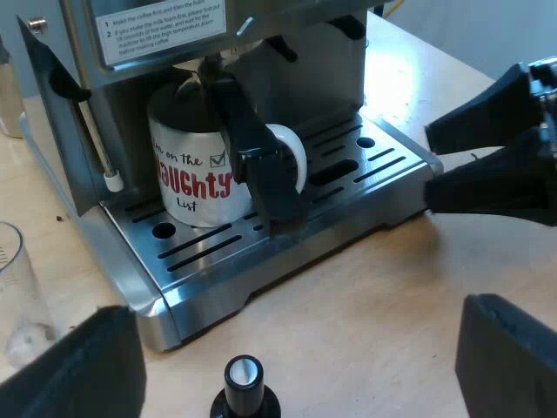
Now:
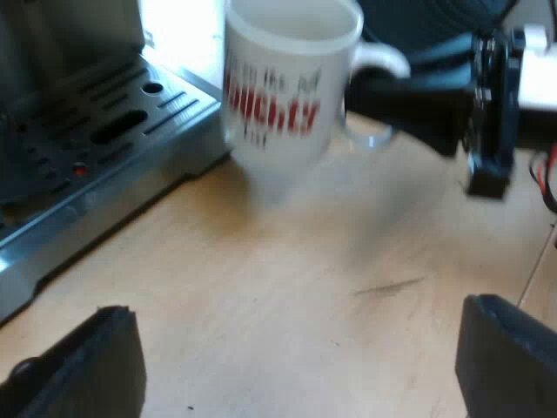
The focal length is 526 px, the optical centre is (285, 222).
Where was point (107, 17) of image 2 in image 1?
[338, 78]
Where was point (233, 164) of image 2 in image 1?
[427, 221]
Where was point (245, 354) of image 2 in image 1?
[420, 406]
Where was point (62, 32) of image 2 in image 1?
[301, 88]
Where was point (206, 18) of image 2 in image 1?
[416, 84]
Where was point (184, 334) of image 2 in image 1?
[363, 371]
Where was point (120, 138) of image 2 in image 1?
[333, 182]
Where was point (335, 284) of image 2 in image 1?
hidden
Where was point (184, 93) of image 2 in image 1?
[393, 150]
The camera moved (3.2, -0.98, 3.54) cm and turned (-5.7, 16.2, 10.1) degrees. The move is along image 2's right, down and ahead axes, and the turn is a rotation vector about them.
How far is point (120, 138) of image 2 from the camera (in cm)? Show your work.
In image 1: (333, 182)
Lens distortion: small
Corrected for the turn = (333, 182) rotated by (5.7, -16.2, -10.1) degrees = (170, 133)
Disparity in x = 170 − 120 = 50 px
Pixels from centre = 170 − 285 = -115 px
Depth = (focal length × move right − pixels from centre × move ahead) / disparity = (526 × 3.2 − (-115) × 3.54) / 50 = (1683.2 − (-407.1)) / 50 = 2090.3 / 50 = 41.8 cm
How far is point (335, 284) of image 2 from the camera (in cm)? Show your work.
In image 1: hidden, so can't triangulate
Depth ≈ 43.3 cm
